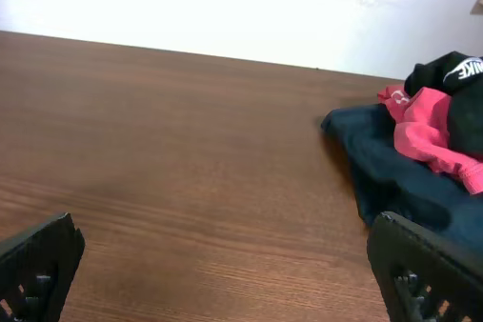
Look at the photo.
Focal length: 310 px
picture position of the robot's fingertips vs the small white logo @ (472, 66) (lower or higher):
lower
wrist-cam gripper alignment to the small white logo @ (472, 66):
right by 0.25 metres, then up by 0.02 metres
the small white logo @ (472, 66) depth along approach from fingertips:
0.25 metres
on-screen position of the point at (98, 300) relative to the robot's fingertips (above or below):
below
